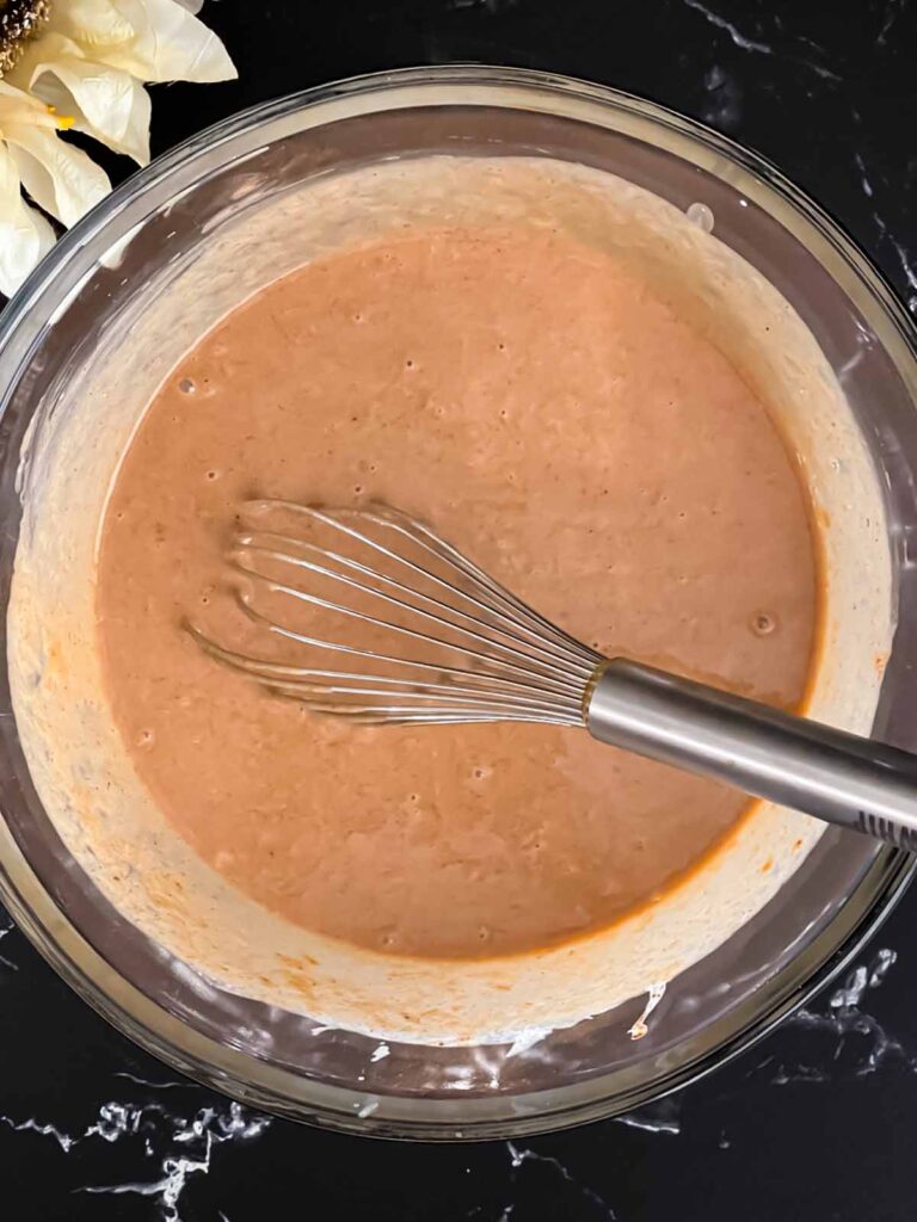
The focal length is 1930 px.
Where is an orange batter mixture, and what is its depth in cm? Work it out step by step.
Position in the image: (523, 495)
Edges: (327, 930), (582, 246)
Span in pixels = √((582 − 327)² + (930 − 246)²) = 730 px
True span ≈ 21.6 cm
Distance = focal length × true span / span in pixels = 1930 × 21.6 / 730 = 57.1 cm
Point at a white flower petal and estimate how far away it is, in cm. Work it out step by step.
Position in the image: (92, 97)
Edges: (35, 49), (148, 142)
Span in pixels = √((148 − 35)² + (142 − 49)²) = 146 px
True span ≈ 4.1 cm
Distance = focal length × true span / span in pixels = 1930 × 4.1 / 146 = 54.2 cm
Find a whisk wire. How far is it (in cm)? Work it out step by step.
Position in the image: (425, 613)
Edges: (235, 569), (583, 691)
Span in pixels = √((583 − 235)² + (691 − 569)²) = 369 px
True span ≈ 10.8 cm
Distance = focal length × true span / span in pixels = 1930 × 10.8 / 369 = 56.5 cm
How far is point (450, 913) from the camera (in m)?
0.581
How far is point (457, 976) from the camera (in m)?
0.584
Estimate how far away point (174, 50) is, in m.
0.535
